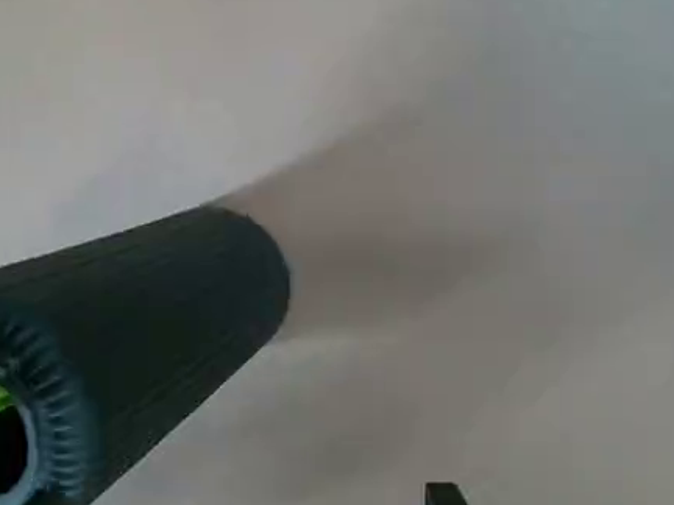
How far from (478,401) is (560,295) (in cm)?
7.2

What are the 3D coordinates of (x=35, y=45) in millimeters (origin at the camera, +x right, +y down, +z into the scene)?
(-184, -126, 358)

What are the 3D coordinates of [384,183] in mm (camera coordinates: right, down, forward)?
(24, -36, 319)

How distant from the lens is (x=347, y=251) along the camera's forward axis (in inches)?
13.06

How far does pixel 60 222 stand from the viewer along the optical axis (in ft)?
1.241

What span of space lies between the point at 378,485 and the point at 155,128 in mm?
248

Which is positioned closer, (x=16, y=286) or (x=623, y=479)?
(x=16, y=286)

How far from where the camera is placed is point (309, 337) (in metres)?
0.348

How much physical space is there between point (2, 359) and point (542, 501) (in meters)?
0.283

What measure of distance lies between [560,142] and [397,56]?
8.8cm

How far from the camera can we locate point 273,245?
13.25 inches

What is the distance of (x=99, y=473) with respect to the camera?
178mm

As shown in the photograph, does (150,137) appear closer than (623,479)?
No

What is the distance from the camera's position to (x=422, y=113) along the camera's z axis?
1.005ft

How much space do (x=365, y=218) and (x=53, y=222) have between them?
207 mm

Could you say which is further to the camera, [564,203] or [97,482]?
[564,203]

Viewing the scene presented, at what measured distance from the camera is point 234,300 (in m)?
0.272

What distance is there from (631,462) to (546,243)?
4.73 inches

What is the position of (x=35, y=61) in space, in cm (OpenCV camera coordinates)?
(-18.5, -11.8, 36.0)

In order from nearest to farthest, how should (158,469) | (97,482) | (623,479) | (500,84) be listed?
(97,482) → (500,84) → (623,479) → (158,469)

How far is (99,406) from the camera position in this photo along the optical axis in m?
0.176

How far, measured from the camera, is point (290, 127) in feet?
1.070

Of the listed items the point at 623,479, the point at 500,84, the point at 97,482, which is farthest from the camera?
the point at 623,479
